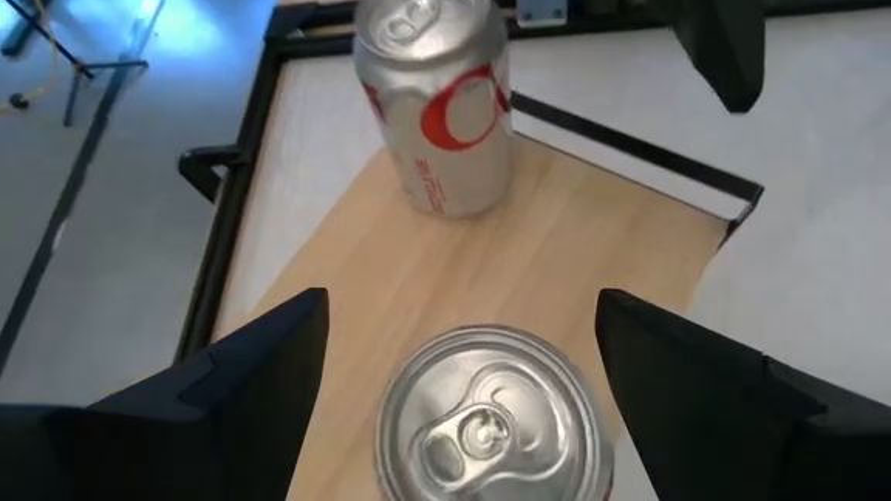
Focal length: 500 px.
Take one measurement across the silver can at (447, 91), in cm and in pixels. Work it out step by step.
Physical size ≈ 5.9 cm
Edges: (367, 95), (508, 88)
Apparent size = √((508 − 367)² + (95 − 88)²) = 141 px
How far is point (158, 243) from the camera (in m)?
1.58
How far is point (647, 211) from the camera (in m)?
0.27
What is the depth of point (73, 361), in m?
1.46
